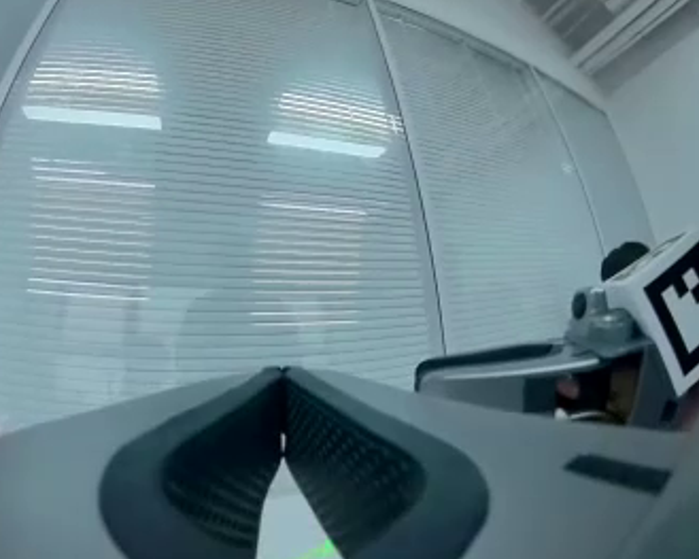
- Does the point at (290, 143) or the point at (540, 35) sit farther from the camera?
= point at (540, 35)
- Kindly provide the distance between the point at (290, 143) and the point at (540, 35). Use millimetres. Just the number.
= 2224
- What is the direct line distance between the point at (387, 149) and the point at (236, 164)? Use millimetres. Just the number.
= 429
